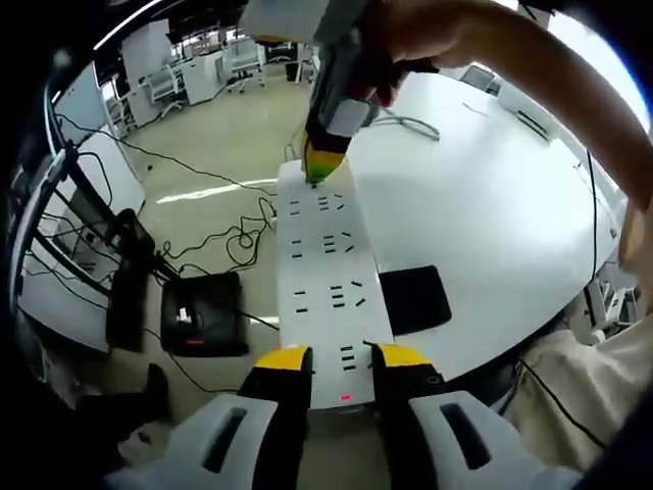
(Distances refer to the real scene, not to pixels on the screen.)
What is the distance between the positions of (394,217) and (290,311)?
127 millimetres

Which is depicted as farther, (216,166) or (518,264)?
(216,166)

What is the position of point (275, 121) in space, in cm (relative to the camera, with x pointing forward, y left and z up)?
(168.6, 58.5, 116.5)

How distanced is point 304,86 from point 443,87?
252.9 centimetres

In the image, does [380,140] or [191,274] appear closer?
[380,140]

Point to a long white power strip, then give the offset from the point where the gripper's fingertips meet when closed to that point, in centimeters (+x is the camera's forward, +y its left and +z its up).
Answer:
(329, 277), offset (2.4, 0.4, 3.0)

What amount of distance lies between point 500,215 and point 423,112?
0.283 m

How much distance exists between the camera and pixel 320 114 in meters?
0.127

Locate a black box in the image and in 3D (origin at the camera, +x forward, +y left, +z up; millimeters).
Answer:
[200, 310], at (754, 596, -274)

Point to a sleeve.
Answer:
(587, 383)

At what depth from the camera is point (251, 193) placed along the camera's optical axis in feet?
3.890

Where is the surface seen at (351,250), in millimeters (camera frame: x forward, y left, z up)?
(158, -9, -2)

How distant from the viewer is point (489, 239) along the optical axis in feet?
0.648

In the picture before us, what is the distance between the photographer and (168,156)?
1.413 m

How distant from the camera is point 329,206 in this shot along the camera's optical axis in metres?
0.180

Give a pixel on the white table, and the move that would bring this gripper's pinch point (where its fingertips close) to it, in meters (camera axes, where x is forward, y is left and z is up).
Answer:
[490,204], offset (0.105, -0.204, 0.107)

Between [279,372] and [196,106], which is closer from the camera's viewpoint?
[279,372]

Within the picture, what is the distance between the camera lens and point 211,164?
52.42 inches

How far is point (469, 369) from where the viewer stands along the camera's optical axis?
128 mm

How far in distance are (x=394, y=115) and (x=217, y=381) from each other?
3.495 feet

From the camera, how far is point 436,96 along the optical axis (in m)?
0.465

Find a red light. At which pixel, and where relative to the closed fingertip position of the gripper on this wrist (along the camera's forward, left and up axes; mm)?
(346, 396), offset (-17, -7, -40)
